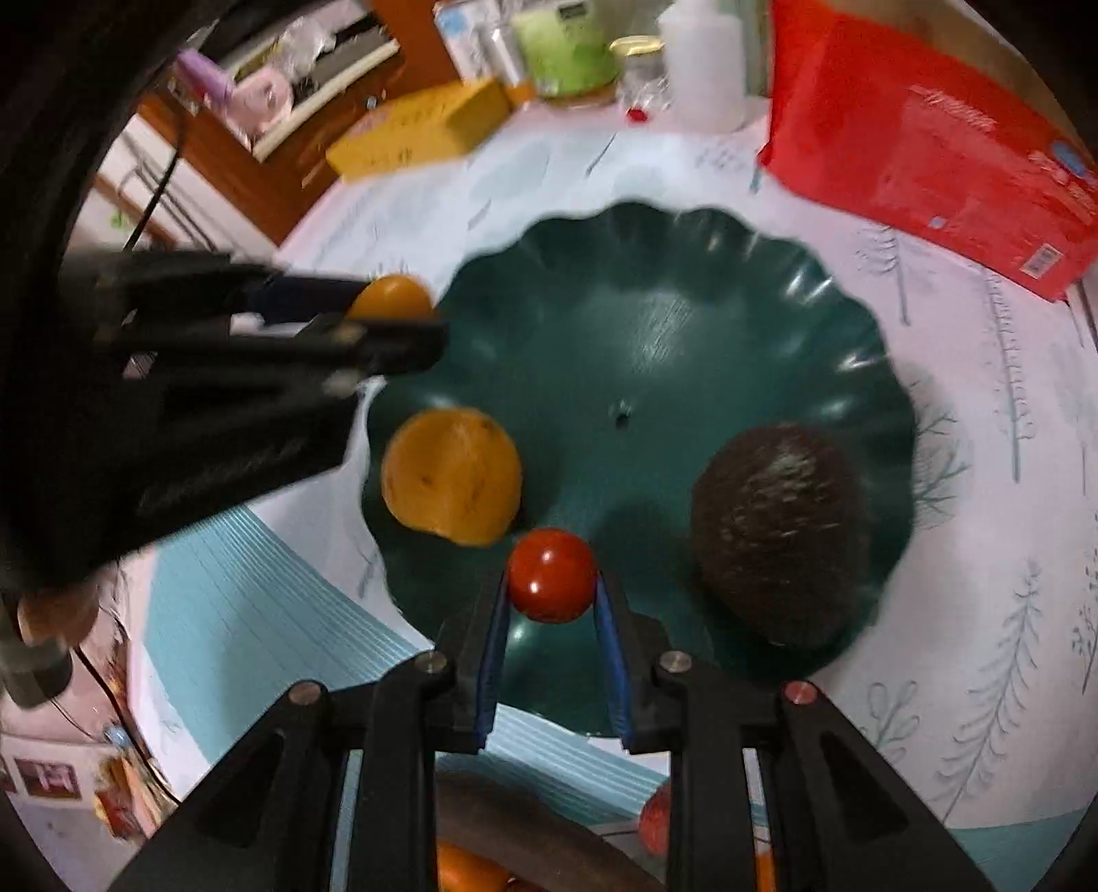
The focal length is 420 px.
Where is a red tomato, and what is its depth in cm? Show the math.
Location: (550, 565)
Opposite edges: (551, 528), (551, 622)
Size in the image = 622 - 528 = 94 px
True size: about 2.6 cm
Distance from the camera = focal length * true size / size in the image = 420 * 2.6 / 94 = 11.6 cm
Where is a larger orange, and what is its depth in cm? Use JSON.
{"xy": [451, 468], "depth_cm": 13.6}
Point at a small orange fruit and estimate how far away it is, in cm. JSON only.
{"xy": [394, 296], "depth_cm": 12.8}
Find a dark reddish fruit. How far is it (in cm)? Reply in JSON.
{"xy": [657, 810], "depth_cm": 11.1}
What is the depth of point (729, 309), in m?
0.17
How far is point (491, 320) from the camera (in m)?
0.20
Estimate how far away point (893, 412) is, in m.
0.12
